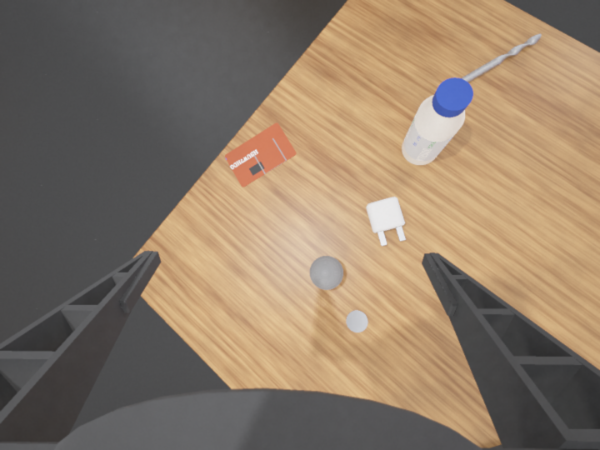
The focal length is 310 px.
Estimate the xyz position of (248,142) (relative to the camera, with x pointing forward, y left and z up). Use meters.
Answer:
(0.419, 0.070, 0.113)

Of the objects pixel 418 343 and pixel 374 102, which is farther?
pixel 374 102

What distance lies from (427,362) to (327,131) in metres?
0.306

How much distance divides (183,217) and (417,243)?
12.01 inches

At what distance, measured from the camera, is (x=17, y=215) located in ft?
4.634

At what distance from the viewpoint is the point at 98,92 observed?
1434mm

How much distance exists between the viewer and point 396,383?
1.162 feet

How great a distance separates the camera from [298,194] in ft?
1.312

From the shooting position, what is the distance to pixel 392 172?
1.265ft

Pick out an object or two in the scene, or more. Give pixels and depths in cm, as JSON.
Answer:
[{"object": "coin", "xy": [357, 321], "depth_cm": 36.7}, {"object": "plug", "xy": [386, 217], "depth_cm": 36.0}, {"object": "ball", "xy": [326, 272], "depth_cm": 34.2}, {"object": "card", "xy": [260, 154], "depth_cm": 41.4}, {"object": "bottle", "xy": [437, 121], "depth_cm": 28.4}]

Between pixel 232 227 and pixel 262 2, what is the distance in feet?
4.542

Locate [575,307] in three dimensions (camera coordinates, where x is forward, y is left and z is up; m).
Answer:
(0.338, -0.302, -0.090)

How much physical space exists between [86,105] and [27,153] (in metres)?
0.364

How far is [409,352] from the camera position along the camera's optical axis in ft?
1.169

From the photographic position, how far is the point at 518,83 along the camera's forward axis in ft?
1.238

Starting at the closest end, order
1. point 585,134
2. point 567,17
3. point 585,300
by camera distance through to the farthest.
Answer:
point 585,300, point 585,134, point 567,17

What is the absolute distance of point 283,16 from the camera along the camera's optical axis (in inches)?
52.87

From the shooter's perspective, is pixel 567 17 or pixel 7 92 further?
pixel 7 92
